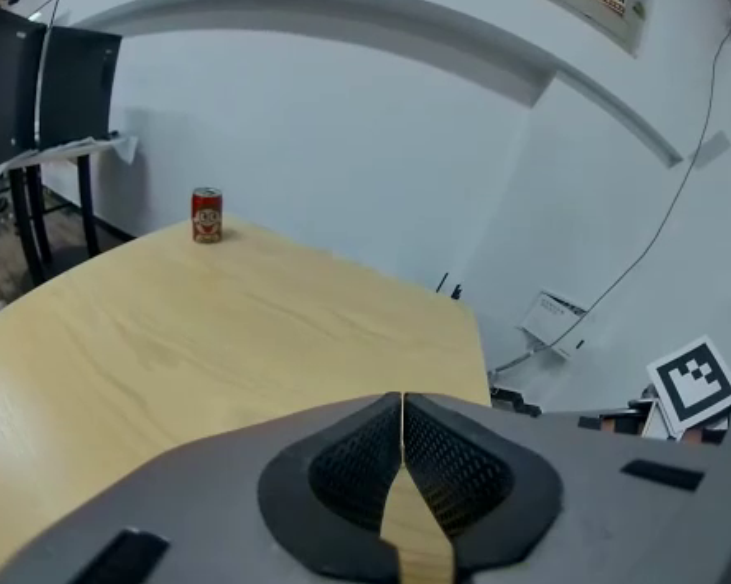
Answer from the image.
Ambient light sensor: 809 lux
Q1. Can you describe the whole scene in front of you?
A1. I'm looking over a light wooden table with a drink can standing near its far edge, and my gripper is at the bottom of the view. Dark furniture stands on the left, and a cable runs down the wall on the right. Some assorted items, including a card with a printed marker, are at the lower right.

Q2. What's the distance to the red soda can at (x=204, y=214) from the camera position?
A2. about 36.9 cm

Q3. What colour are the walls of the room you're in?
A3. The walls are white.

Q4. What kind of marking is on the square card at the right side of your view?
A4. A black-and-white, blocky square marker pattern.

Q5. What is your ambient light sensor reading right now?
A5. My ambient light sensor reads 809 lux.

